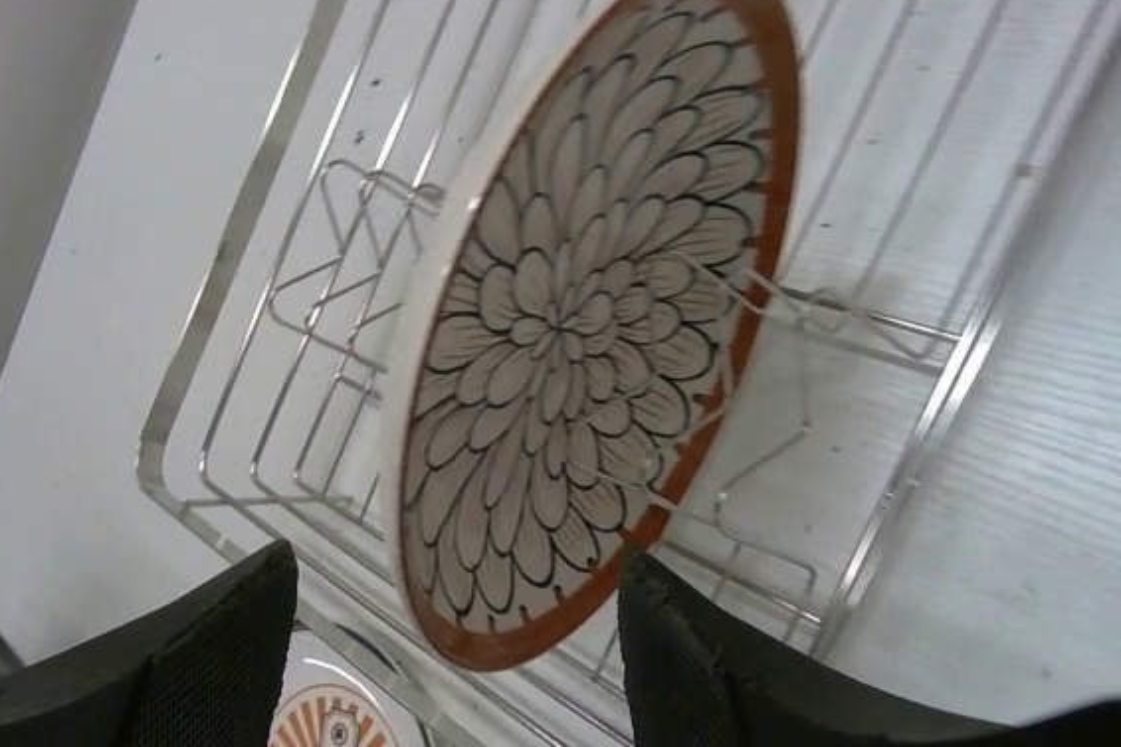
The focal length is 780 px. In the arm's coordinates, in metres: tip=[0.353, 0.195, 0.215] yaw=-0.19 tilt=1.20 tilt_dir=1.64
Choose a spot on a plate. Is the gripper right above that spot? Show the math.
Plate: pixel (573, 347)
Spot straight below the gripper: (742, 611)
Offset right in the image ~ -0.011 m
Offset up in the image ~ 0.072 m
Image right, in the arm's axes = (cos(yaw), sin(yaw)) = (cos(-0.19), sin(-0.19)) = (0.982, -0.189)
Image up, in the arm's axes = (-sin(yaw), cos(yaw)) = (0.189, 0.982)
Move = offset right * image right + offset up * image up = -0.011 * (0.982, -0.189) + 0.072 * (0.189, 0.982) = (0.003, 0.073) m
Goal = tip + move = (0.353, 0.195) + (0.003, 0.073) = (0.356, 0.268) m
Length of the move = sqrt(0.003**2 + 0.073**2) = 0.073 m
Lined up (within 0.02 m)? 0.073 >= 0.02, so no
